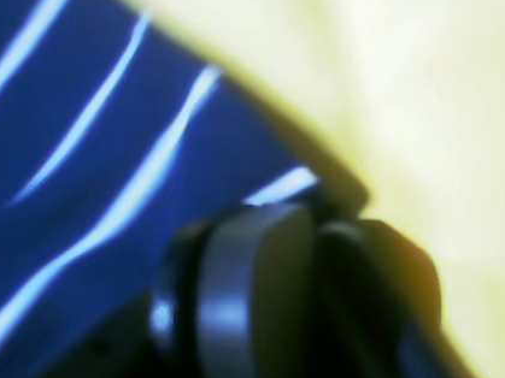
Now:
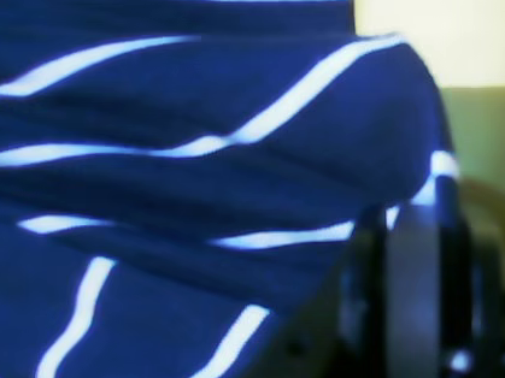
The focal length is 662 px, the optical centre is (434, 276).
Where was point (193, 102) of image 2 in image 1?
hidden
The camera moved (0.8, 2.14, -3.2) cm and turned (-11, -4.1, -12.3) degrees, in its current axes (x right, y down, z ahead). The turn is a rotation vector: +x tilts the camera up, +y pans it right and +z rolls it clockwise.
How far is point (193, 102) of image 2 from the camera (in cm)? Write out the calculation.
In image 1: hidden, so can't triangulate
Depth by eye ≈ 15.7 cm
